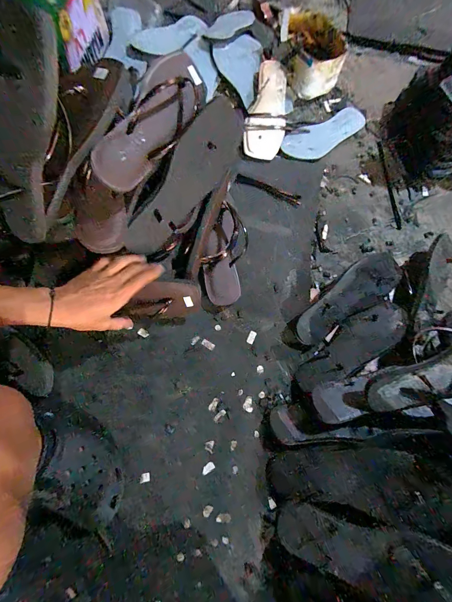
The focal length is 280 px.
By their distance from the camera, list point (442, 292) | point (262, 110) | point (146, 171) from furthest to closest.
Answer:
point (262, 110) → point (442, 292) → point (146, 171)

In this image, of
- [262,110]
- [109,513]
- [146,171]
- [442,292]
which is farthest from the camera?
[262,110]

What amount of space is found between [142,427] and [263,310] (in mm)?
299

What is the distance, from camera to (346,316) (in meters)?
0.54

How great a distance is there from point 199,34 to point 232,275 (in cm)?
65.9

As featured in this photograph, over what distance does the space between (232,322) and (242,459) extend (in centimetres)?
23.5

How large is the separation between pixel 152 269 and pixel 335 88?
27.98 inches

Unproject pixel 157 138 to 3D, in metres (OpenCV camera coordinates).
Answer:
(-0.093, -0.221, 0.383)

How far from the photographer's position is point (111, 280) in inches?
16.30

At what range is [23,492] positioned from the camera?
401 mm

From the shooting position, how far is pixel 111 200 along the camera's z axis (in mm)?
393

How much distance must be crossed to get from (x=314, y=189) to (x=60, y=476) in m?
0.73

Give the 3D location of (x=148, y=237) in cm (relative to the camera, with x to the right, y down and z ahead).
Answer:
(-12.7, -10.5, 46.5)

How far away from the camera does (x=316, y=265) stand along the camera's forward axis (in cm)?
59.9

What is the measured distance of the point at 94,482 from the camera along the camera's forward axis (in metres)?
0.43

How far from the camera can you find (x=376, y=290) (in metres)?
0.56

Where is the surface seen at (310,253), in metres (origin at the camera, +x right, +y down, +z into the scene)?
(0.182, -0.101, 0.604)

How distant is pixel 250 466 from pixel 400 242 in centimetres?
55.6

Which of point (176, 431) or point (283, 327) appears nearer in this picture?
point (176, 431)

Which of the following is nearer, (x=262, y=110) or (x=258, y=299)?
(x=258, y=299)

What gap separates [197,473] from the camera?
46.6cm

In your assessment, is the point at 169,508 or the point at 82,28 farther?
the point at 82,28

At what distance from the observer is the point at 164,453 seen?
471 mm
